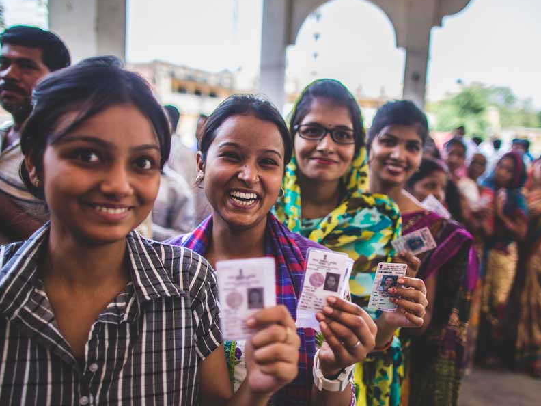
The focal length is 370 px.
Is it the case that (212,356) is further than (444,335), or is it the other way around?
(444,335)

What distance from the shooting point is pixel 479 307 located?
4.27 meters

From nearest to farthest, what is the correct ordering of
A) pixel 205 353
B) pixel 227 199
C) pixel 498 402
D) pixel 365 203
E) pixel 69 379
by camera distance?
pixel 69 379, pixel 205 353, pixel 227 199, pixel 365 203, pixel 498 402

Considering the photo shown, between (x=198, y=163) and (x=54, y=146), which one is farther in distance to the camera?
(x=198, y=163)

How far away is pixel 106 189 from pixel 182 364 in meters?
0.52

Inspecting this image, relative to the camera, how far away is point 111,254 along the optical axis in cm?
109

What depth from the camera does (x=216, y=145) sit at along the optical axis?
1438 mm

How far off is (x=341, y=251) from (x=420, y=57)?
5239mm

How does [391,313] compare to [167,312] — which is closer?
[167,312]

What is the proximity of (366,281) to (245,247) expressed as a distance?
2.20ft

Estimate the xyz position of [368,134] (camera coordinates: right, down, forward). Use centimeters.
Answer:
(69, -48, 258)

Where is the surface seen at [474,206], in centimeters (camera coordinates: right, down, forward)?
(235, 4, 416)

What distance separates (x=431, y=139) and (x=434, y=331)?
9.54 ft

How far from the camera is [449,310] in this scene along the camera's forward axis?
2.18 m

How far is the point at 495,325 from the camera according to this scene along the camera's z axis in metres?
4.42

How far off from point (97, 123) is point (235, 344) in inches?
33.3

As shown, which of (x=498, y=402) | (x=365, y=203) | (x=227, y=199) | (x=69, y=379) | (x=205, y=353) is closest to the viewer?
(x=69, y=379)

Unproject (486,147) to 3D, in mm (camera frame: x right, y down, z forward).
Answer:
(6580, -1694, 11000)

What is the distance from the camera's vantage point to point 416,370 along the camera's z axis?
7.92 feet

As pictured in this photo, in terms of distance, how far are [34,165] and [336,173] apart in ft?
4.22

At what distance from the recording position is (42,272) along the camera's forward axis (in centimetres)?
107

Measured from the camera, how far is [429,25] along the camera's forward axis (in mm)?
5839

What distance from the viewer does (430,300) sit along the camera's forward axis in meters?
2.18
